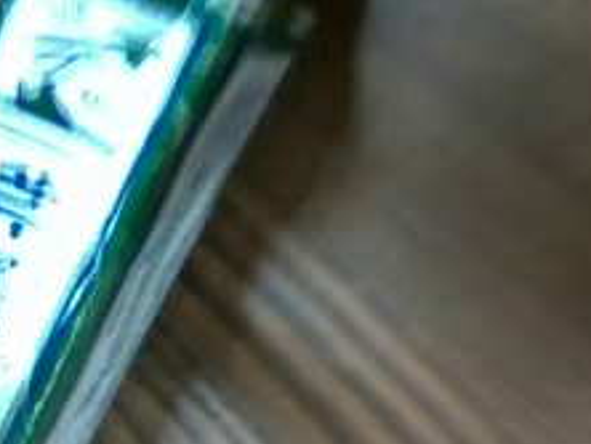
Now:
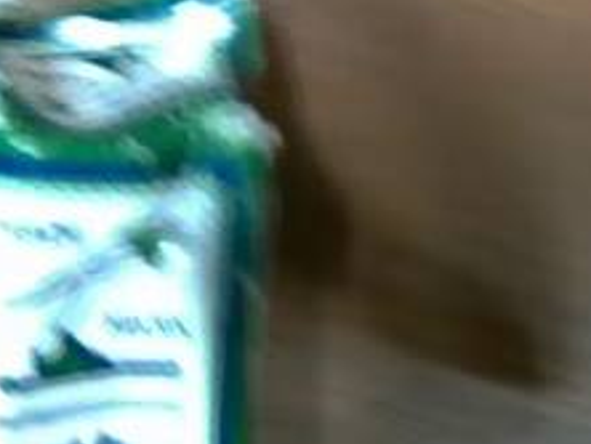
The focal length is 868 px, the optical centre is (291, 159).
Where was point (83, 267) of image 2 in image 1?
moved
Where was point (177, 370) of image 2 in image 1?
moved
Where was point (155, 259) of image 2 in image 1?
moved
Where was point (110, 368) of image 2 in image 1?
moved
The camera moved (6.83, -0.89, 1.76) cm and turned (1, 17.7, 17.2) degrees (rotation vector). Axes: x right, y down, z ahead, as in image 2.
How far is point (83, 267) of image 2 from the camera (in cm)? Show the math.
Same point in image 1: it moved, so can't triangulate
Depth ≈ 7.2 cm
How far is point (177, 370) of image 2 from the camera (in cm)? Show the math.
Same point in image 1: it moved, so can't triangulate
Depth ≈ 7.4 cm
